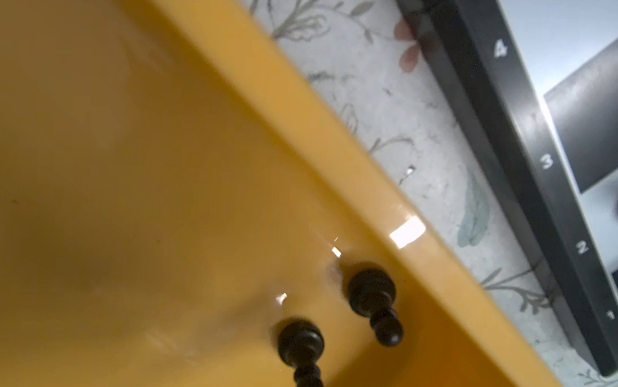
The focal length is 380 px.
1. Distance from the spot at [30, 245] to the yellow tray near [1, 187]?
~0.6 inches
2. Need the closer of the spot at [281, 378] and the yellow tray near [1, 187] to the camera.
the yellow tray near [1, 187]
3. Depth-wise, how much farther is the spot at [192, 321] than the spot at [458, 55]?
~1.1 inches
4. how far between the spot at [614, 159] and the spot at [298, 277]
~3.7 inches
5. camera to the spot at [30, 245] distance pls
~4.1 inches
